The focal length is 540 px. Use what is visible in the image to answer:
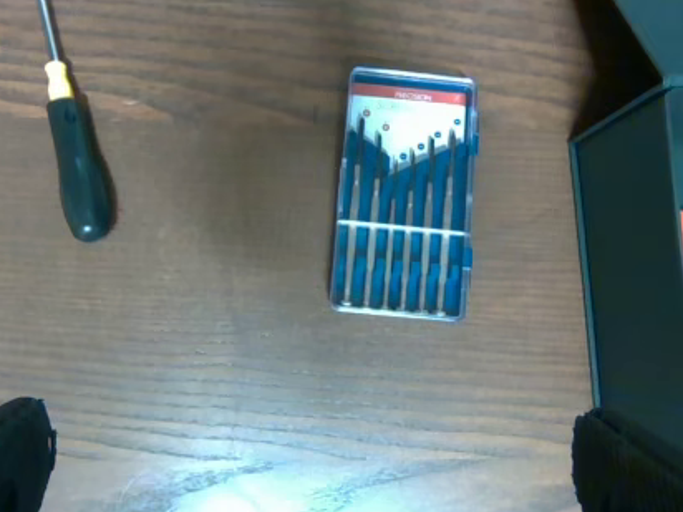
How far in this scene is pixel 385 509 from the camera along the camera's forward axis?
0.925 ft

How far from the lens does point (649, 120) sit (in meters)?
0.242

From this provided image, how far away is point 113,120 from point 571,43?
0.266m

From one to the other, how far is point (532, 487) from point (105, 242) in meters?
0.261

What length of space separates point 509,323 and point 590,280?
0.049m

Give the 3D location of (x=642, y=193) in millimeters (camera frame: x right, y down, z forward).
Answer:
(136, -29, 248)

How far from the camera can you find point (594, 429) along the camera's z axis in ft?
0.303

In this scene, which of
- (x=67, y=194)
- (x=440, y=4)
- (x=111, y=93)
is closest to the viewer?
(x=67, y=194)

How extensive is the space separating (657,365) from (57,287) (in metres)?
0.293

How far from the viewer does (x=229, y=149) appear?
0.960ft

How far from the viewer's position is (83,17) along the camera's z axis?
293mm

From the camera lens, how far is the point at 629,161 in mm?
257

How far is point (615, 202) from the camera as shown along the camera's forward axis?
26.9 centimetres

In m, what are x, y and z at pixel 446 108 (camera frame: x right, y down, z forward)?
(0.058, -0.082, 0.300)

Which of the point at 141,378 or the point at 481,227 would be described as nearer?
the point at 141,378

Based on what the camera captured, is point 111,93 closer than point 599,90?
Yes

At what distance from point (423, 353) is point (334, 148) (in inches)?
4.80

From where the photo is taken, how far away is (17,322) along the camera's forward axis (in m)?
0.274

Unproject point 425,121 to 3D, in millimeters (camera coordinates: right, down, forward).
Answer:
(46, -74, 298)

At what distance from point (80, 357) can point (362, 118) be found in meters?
0.196

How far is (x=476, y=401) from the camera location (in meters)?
0.292

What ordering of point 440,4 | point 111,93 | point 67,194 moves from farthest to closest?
1. point 440,4
2. point 111,93
3. point 67,194

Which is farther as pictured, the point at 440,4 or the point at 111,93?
the point at 440,4
